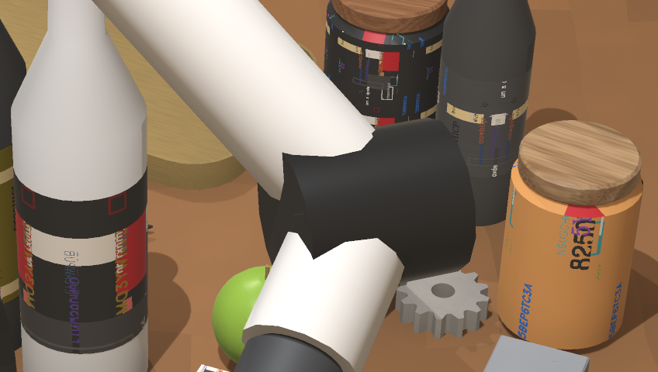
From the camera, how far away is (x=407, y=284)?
1.372m

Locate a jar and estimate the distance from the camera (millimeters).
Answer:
[569,235], 1290 millimeters

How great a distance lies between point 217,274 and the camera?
139.7 centimetres

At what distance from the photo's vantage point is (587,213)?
1.283 meters

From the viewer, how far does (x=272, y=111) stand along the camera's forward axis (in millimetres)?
833

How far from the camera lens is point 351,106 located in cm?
85.4

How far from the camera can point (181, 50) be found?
2.736ft

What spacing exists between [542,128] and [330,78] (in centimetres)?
19.2

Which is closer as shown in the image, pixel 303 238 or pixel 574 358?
pixel 303 238

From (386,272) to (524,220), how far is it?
1.584ft

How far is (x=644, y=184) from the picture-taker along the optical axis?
1.503m

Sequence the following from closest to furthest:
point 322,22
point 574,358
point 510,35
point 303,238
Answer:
point 303,238
point 574,358
point 510,35
point 322,22

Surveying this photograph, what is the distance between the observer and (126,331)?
49.93 inches

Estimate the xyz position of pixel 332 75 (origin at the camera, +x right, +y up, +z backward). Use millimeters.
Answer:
(2, 75, -1457)

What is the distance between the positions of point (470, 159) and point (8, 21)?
0.415 meters

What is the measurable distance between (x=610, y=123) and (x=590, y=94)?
0.039 metres

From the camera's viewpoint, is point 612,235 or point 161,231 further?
point 161,231

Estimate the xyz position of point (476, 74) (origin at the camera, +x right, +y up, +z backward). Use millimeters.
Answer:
(94, 72, -1386)
